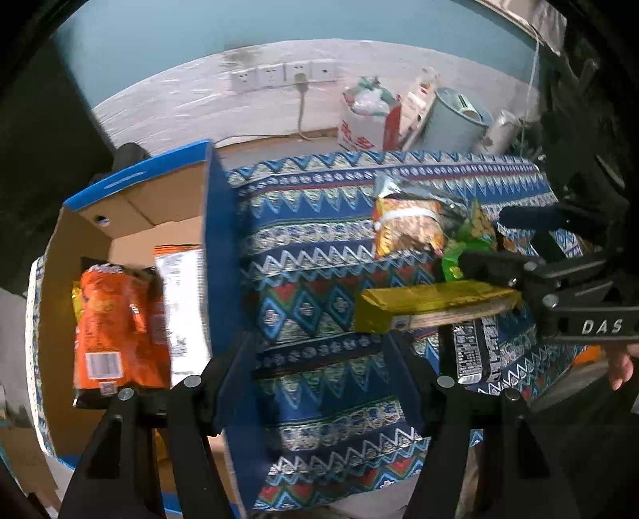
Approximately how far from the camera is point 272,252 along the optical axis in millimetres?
254

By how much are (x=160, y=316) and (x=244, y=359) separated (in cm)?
18.1

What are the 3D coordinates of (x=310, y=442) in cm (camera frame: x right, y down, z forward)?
(-0.7, 15.6, 18.1)

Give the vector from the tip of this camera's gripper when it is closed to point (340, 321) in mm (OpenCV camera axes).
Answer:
(23, 17, 108)

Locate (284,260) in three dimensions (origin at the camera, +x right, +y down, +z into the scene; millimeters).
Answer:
(-34, -9, 250)

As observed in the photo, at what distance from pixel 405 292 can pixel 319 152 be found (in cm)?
75.7

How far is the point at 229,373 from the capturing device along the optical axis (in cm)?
8.1

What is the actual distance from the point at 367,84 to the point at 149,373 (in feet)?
2.752

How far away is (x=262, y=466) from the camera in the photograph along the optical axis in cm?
15.3

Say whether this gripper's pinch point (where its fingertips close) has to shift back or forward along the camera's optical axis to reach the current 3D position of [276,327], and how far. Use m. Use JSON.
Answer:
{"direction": "forward", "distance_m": 0.096}

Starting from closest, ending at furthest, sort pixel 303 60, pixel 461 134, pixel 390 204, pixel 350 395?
pixel 350 395 < pixel 390 204 < pixel 303 60 < pixel 461 134

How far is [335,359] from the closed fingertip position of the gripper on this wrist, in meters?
0.104

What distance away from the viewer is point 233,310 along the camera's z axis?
0.189 metres

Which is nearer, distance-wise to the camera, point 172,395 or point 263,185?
point 172,395

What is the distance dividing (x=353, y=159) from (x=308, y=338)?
0.780 ft

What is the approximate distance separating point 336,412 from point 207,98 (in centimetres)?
86.9

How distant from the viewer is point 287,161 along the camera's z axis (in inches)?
11.73

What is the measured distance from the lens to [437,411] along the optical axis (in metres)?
0.063

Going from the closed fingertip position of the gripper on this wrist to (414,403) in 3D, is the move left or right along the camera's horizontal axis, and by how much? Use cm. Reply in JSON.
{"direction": "right", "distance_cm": 3.4}

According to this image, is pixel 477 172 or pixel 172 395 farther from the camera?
pixel 477 172

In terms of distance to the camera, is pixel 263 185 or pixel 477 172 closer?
pixel 263 185

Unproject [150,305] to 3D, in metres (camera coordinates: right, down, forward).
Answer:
(-0.175, 0.038, 0.211)

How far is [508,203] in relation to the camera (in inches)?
12.89

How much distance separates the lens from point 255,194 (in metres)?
0.285

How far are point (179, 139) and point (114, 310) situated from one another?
805 mm

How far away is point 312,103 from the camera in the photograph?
0.711m

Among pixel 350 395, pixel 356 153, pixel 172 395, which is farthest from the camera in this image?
pixel 356 153
